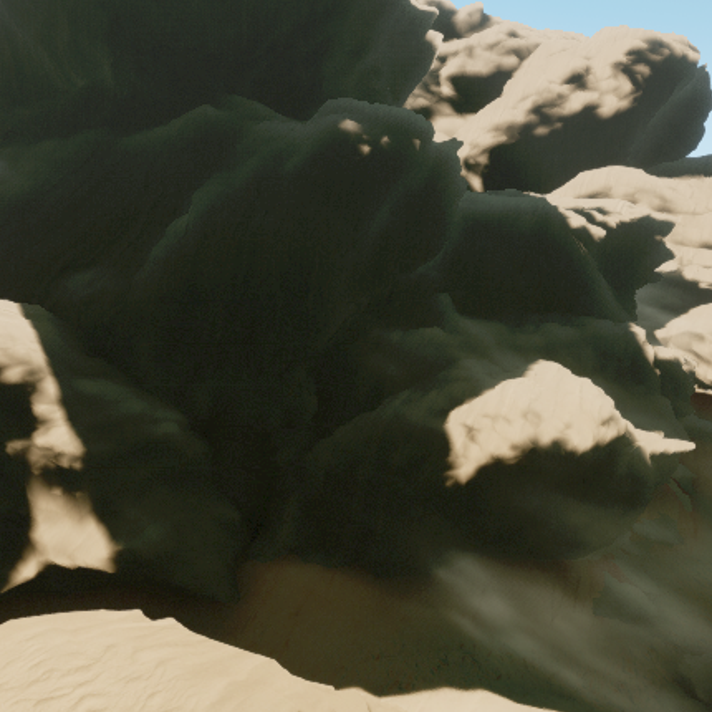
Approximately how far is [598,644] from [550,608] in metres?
2.38

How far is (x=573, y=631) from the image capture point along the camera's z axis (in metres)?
26.9

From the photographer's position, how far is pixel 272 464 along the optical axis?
32.5m

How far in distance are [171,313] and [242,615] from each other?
17.5 metres

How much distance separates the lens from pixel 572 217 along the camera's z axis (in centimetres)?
4504

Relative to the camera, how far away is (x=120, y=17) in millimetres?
38216

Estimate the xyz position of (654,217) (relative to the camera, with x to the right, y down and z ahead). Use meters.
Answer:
(29.92, -14.03, 51.81)

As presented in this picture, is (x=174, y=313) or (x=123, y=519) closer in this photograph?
(x=123, y=519)

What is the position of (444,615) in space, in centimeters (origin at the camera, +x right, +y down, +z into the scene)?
(409, 1173, 2605)

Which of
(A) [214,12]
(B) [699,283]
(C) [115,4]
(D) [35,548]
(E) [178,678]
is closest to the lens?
(E) [178,678]

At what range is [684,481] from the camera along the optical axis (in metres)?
43.3

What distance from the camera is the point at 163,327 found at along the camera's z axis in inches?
1316

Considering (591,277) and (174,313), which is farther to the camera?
(591,277)

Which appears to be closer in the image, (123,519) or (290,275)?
(123,519)

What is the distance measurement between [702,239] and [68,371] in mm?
74612

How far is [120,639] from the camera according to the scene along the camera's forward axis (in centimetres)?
994

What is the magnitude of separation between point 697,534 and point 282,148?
37209 millimetres

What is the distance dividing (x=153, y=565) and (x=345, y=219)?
2099cm

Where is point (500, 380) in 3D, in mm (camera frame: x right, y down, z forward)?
(7879, 1140, 29168)

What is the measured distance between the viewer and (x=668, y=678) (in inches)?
999

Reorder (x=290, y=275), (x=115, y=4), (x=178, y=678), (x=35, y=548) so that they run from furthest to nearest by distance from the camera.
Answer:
(x=115, y=4) > (x=290, y=275) > (x=35, y=548) > (x=178, y=678)

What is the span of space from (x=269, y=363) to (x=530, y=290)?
22723 millimetres

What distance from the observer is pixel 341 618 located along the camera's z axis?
25403 millimetres
